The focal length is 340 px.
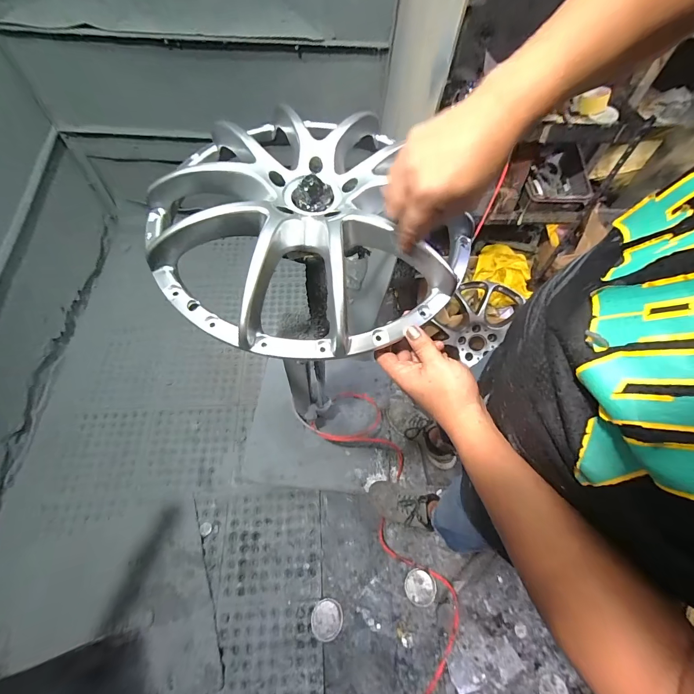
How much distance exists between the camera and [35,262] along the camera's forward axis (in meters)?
1.325

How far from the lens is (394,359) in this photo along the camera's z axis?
39.8 centimetres

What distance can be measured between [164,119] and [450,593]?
197.0 centimetres

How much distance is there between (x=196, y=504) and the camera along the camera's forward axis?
114.2 cm

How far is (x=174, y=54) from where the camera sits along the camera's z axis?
3.672 ft

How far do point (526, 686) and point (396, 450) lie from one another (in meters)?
0.731

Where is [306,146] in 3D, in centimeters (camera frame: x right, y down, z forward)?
(-5.5, -27.3, 45.9)

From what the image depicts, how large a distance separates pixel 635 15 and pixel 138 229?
2.184m

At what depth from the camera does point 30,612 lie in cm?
103.4

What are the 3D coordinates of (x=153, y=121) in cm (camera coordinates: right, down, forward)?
(-75.2, -87.8, 131.0)

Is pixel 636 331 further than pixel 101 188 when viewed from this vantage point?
No

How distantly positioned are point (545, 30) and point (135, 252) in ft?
7.175

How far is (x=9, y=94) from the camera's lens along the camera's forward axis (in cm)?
119.3

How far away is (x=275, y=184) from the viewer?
17.49 inches

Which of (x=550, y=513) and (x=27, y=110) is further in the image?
(x=27, y=110)

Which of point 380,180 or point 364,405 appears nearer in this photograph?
point 380,180

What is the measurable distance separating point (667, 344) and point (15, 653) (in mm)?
1614

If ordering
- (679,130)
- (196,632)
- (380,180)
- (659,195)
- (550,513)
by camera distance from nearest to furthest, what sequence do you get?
(659,195) → (550,513) → (380,180) → (196,632) → (679,130)

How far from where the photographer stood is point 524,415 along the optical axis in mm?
300

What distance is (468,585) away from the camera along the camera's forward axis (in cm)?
107.2

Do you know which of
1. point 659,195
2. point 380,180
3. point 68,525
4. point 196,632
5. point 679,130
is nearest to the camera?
point 659,195

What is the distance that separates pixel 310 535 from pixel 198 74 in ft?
5.386

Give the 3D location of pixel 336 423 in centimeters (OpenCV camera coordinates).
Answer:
(-4.1, 29.2, 129.1)
